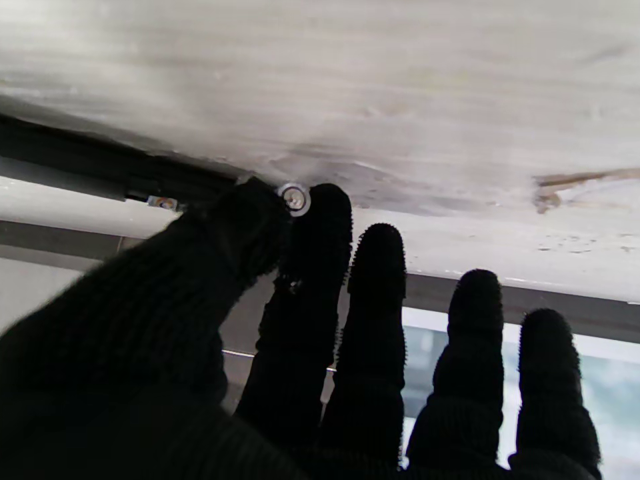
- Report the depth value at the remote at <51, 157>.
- 112 millimeters.
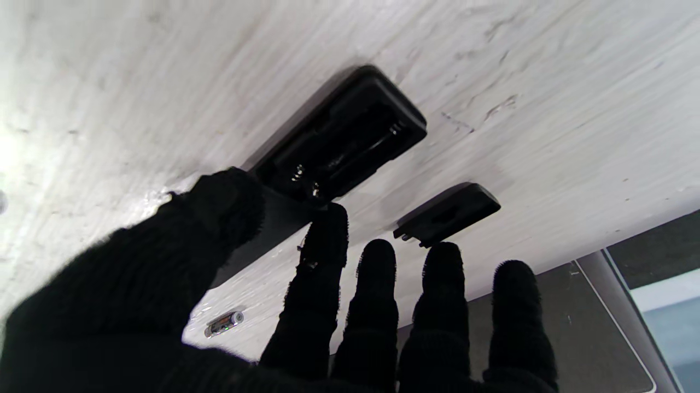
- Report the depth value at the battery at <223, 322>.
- 254 millimeters.
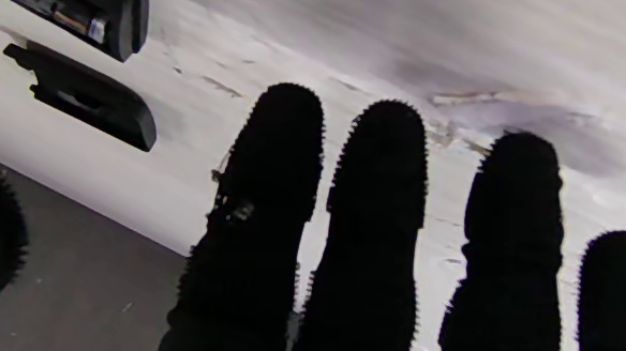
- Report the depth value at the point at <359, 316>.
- 90 millimeters.
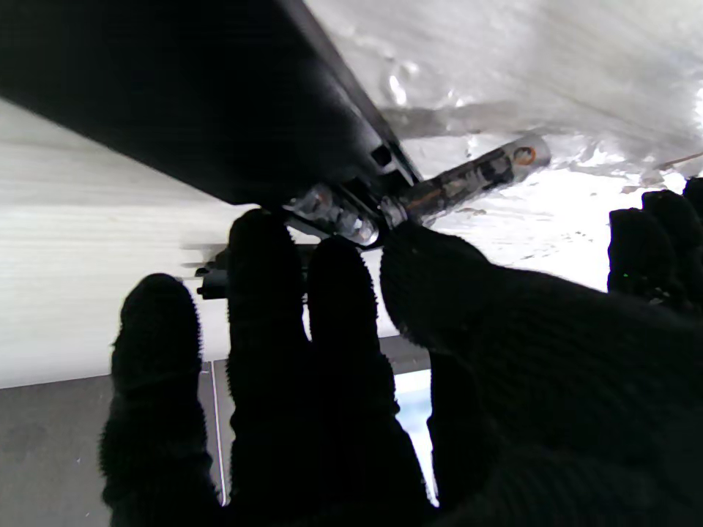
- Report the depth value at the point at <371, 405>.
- 96 millimeters.
